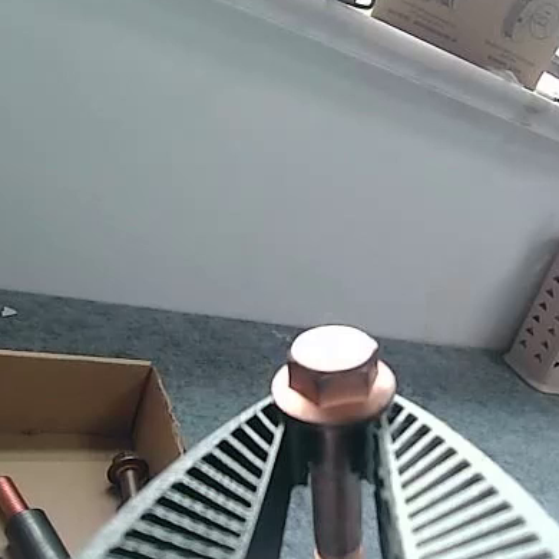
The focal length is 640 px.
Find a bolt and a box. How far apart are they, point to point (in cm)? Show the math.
Bolt: at (128, 473), depth ≈ 33.3 cm
Box: at (500, 13), depth ≈ 56.2 cm
Difference across the image ≈ 41.6 cm
Depth difference = 56.2 − 33.3 = 22.9 cm
Straight-line distance = √(difference across the image² + depth difference²) = √(41.6² + 22.9²) = 47.5 cm
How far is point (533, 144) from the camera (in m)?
0.60
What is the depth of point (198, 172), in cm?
47.9
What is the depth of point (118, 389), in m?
0.35
